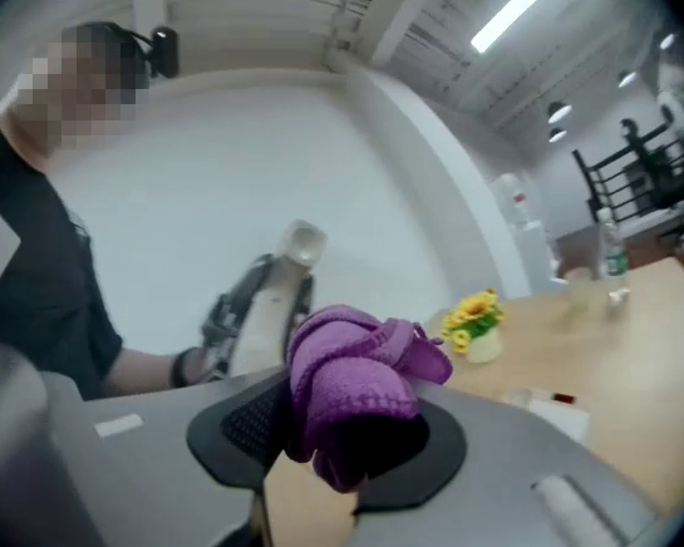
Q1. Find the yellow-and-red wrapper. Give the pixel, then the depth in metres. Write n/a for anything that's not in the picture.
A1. n/a

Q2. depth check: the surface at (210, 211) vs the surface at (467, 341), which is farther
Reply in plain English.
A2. Between the surface at (467, 341) and the surface at (210, 211), the one that lies farther from the camera is the surface at (210, 211).

